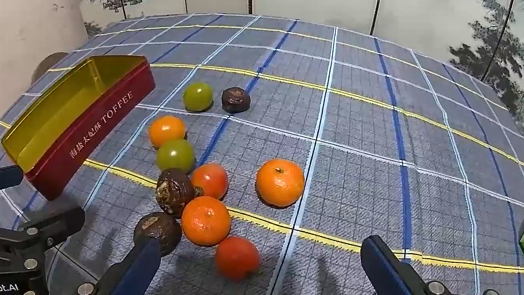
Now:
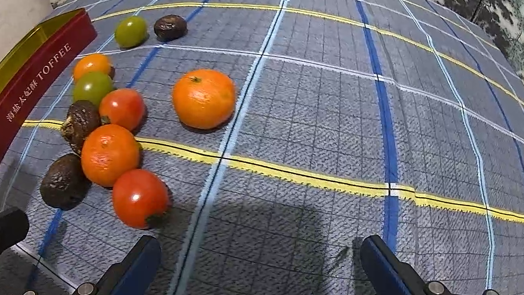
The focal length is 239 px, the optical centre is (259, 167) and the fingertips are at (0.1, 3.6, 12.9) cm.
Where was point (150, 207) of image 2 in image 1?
[248, 266]
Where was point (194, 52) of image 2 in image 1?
[261, 131]
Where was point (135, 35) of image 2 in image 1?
[203, 102]
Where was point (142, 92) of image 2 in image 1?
[220, 163]
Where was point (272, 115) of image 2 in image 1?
[327, 197]
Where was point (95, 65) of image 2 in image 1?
[172, 129]
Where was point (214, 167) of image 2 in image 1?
[288, 236]
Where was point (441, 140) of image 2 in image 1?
[445, 214]
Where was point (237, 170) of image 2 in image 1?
[305, 240]
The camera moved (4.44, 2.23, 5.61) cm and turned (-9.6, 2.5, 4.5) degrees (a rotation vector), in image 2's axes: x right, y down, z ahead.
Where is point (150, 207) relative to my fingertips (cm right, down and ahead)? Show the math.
Match in image 1: (248, 266)
Lens distortion: too large to triangulate
Depth by eye: about 10.6 cm
Right of the camera: about -5.3 cm
Down from the camera: about 1.9 cm
From the fingertips = (right, down, depth) - fingertips = (-5.3, 1.9, 10.6) - (0.1, 3.6, 12.9) = (-5.4, -1.7, -2.3) cm
Between the fingers? no
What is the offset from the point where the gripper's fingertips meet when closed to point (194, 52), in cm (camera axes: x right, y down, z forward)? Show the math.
Match in image 1: (261, 131)
Lens distortion: too large to triangulate
Depth by eye: about 19.5 cm
Right of the camera: about -6.0 cm
Down from the camera: about -10.5 cm
From the fingertips = (right, down, depth) - fingertips = (-6.0, -10.5, 19.5) - (0.1, 3.6, 12.9) = (-6.1, -14.1, 6.6) cm
Between the fingers? no
